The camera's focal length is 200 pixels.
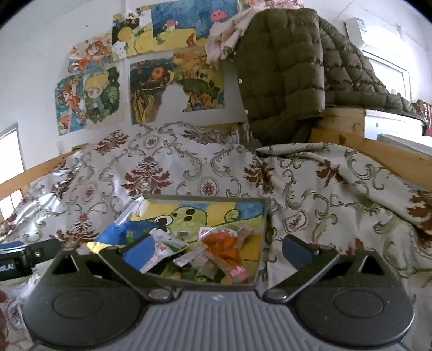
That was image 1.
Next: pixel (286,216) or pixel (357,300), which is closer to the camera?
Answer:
The nearer one is pixel (357,300).
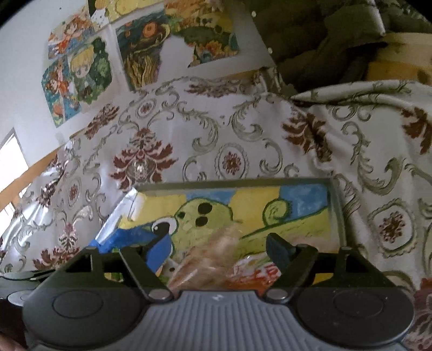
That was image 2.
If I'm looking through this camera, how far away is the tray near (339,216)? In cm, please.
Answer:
I'd estimate 19.2 cm.
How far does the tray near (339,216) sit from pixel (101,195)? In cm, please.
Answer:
roughly 42.6 cm
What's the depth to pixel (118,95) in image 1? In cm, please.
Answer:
The depth is 95.3 cm.
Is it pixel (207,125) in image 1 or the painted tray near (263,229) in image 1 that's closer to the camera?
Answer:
The painted tray near (263,229) in image 1 is closer.
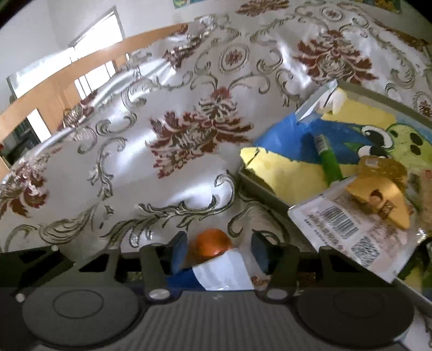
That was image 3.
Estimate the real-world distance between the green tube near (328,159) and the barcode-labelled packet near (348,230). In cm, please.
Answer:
~9.9 cm
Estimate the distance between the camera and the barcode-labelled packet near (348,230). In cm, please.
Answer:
About 12.3 cm.
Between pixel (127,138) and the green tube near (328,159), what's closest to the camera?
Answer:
The closer one is the green tube near (328,159).
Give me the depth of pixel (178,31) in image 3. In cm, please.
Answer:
I'd say 51.9 cm.
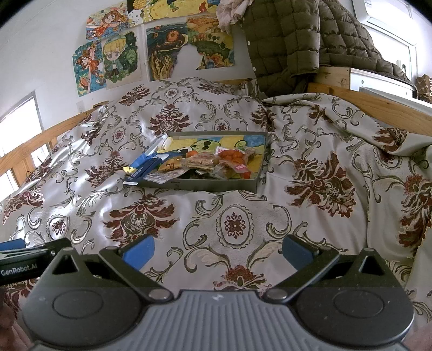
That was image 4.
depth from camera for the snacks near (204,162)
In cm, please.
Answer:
Approximately 46.1 cm.
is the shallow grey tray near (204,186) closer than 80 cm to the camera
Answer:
yep
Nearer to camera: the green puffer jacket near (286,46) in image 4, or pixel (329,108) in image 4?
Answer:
Pixel (329,108) in image 4 is closest.
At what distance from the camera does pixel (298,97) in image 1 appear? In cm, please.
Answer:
About 52.7 cm.
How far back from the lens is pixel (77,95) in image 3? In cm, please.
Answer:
37.7 cm or so.
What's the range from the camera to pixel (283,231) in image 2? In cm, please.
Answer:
Pixel (283,231) in image 2 sits about 23.2 cm away.
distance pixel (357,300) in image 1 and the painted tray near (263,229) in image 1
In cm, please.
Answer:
It's about 34.8 cm.
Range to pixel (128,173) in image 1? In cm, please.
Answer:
61.0 cm from the camera.
